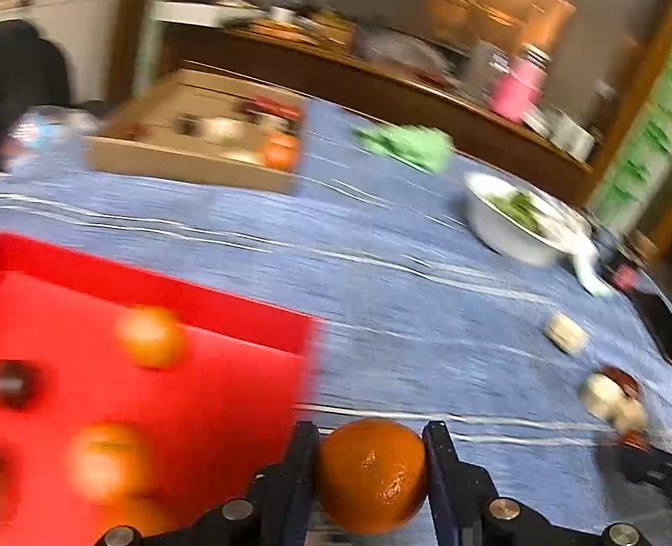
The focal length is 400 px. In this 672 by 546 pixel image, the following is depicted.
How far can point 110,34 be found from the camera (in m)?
1.008

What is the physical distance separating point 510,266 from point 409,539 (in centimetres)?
31.6

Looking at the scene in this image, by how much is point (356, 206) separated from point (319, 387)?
0.231 meters

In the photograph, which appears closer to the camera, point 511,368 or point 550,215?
point 511,368

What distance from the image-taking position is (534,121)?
0.818 metres

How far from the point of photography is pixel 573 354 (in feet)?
1.068

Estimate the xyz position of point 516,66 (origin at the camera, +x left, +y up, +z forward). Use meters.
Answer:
(-0.379, 0.470, 0.737)

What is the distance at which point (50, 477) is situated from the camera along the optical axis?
0.135 metres

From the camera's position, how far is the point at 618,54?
73.3cm

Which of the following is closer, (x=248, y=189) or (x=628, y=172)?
(x=248, y=189)

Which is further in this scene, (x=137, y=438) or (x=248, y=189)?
(x=248, y=189)

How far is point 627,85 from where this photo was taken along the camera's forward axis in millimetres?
695

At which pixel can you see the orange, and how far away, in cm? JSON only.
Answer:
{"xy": [373, 474], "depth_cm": 9.5}

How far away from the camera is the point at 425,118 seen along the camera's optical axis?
83.5 cm

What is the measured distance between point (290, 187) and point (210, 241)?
9.4 centimetres

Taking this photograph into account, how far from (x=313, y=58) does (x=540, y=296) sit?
749 millimetres

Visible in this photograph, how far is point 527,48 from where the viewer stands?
713 millimetres

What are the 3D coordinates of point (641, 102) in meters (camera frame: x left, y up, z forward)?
(-0.674, 0.425, 0.661)

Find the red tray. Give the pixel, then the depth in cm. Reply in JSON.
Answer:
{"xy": [216, 307], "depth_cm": 22.3}
